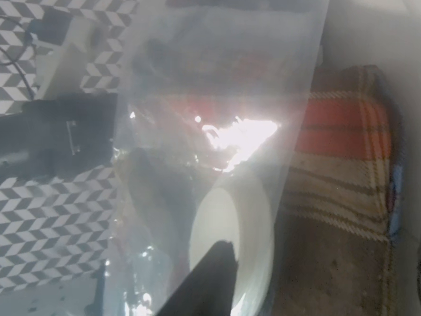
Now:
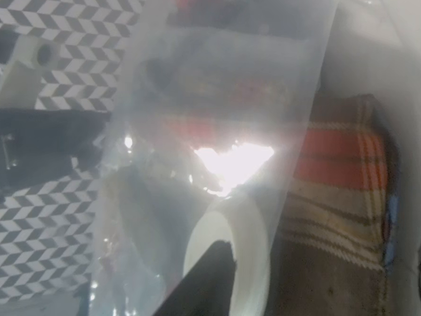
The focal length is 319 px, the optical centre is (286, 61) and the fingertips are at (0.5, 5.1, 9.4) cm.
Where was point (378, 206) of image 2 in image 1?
[381, 176]
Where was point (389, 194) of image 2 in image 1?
[393, 164]
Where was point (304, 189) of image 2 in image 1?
[306, 162]
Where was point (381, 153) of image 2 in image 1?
[385, 122]
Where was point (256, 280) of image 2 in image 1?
[260, 255]
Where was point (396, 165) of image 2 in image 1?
[400, 134]
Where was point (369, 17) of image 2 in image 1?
out of view
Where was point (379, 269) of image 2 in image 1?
[383, 240]
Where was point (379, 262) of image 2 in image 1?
[383, 233]
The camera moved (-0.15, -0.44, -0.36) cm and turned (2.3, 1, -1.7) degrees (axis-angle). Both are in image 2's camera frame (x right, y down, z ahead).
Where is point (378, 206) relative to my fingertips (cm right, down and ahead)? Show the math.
In image 1: (381, 176)
Lens distortion: small, but non-square pixels can throw off triangulation
Depth ≈ 9.7 cm
Right of the camera ≈ 2.8 cm
Down from the camera ≈ 4.1 cm
From the fingertips = (right, down, depth) - fingertips = (2.8, 4.1, 9.7) - (0.5, 5.1, 9.4) = (2.3, -1.0, 0.3) cm
Between the fingers? maybe
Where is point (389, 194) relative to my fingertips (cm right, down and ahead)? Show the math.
In image 1: (393, 164)
Lens distortion: small, but non-square pixels can throw off triangulation
Depth ≈ 9.8 cm
Right of the camera ≈ 3.1 cm
Down from the camera ≈ 3.8 cm
From the fingertips = (right, down, depth) - fingertips = (3.1, 3.8, 9.8) - (0.5, 5.1, 9.4) = (2.6, -1.3, 0.4) cm
Between the fingers? maybe
